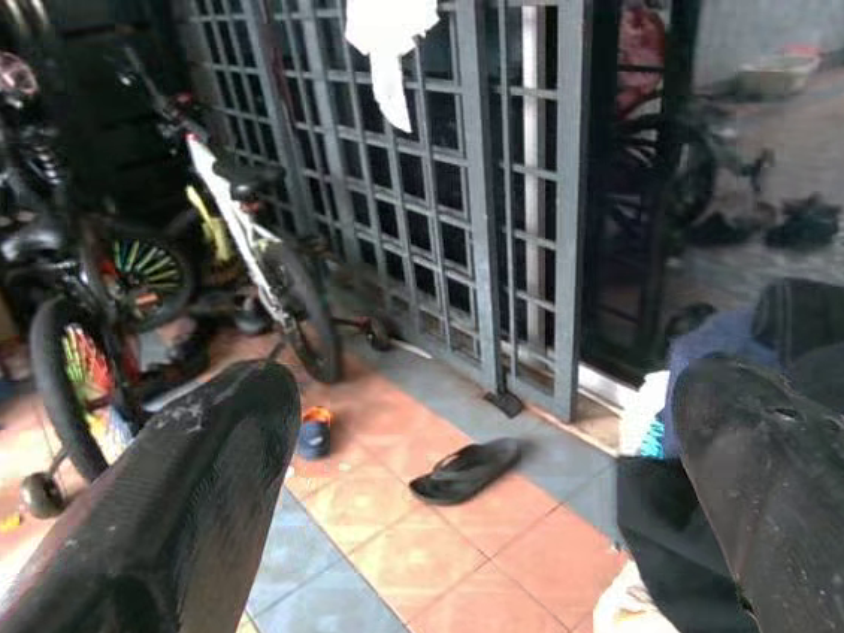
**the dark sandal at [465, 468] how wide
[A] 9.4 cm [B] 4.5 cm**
A

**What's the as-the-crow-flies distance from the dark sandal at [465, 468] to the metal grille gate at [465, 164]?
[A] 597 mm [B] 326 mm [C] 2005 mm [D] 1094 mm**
A

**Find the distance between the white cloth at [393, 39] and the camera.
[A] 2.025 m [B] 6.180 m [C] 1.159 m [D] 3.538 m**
C

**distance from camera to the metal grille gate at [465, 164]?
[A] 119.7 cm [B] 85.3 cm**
A

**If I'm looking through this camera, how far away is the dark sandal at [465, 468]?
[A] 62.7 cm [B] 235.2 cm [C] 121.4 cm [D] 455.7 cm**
C

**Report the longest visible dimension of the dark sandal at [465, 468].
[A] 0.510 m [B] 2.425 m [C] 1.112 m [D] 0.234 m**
D

